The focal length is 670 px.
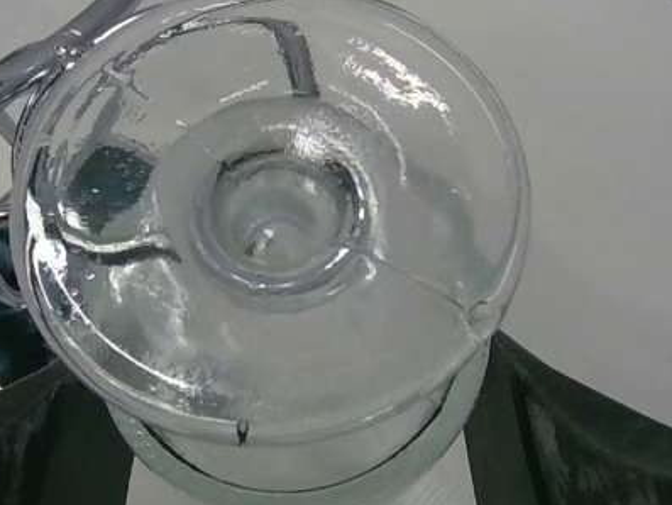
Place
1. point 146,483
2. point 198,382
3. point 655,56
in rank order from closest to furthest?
point 198,382 < point 146,483 < point 655,56

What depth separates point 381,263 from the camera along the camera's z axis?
0.093m

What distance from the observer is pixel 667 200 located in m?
0.356

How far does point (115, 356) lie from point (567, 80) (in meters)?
0.355

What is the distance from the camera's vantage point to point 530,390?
0.322 feet

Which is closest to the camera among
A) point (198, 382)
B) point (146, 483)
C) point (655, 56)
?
point (198, 382)

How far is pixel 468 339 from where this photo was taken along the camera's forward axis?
9.4 cm

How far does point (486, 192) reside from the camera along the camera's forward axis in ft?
0.325

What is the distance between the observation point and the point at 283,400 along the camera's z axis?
88 millimetres

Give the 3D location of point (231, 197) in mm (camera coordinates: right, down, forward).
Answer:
(-15, -8, 95)

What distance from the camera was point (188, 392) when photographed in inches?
3.43

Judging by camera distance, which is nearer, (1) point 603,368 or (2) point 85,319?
(2) point 85,319

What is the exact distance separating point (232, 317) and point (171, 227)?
16 mm

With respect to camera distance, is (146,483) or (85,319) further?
(146,483)

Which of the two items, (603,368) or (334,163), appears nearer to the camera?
(334,163)

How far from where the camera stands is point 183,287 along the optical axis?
0.297 ft

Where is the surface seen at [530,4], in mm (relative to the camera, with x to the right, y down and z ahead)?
(118, -151, 402)

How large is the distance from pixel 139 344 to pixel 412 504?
244 mm

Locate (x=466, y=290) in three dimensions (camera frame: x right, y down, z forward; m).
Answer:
(0.018, 0.005, 0.095)

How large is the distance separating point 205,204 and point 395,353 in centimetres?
3.4

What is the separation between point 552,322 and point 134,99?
277mm

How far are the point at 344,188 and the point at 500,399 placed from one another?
0.046 meters

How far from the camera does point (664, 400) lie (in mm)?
319
